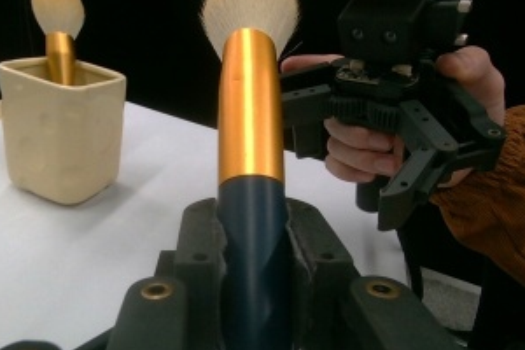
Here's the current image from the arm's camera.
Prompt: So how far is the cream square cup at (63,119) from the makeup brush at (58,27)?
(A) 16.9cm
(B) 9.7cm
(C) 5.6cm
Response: (B)

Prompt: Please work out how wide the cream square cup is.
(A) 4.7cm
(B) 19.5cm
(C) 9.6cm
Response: (C)

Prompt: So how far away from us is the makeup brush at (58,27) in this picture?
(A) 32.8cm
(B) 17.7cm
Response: (A)

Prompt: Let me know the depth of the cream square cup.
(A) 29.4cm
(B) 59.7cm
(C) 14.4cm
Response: (A)

